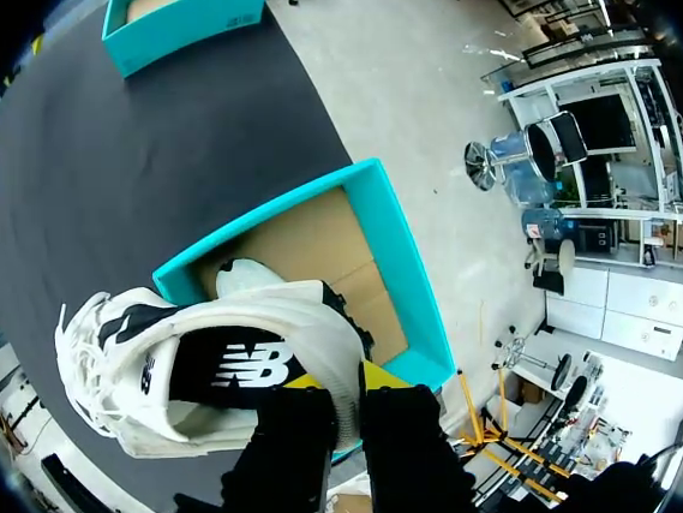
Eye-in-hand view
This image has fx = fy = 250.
Between the shoebox seen at 397,291 and the surface at 388,160, the one closer to the camera is the shoebox seen at 397,291.
The surface at 306,249 appears at a camera distance of 40.9 cm.
The estimated depth of the surface at 263,218 from the camera is 30.7 cm.
The surface at 414,288 sits 36.7 cm from the camera.
The Euclidean distance from the shoebox seen at 397,291 to the surface at 388,160 measures 110.5 cm.
The camera is separated from the surface at 492,279 by 170.8 cm.
The 3D distance between the surface at 407,254 and the surface at 263,218 comes to 19.7 cm.
Looking at the surface at 496,302 and the surface at 407,254, the one further back is the surface at 496,302.
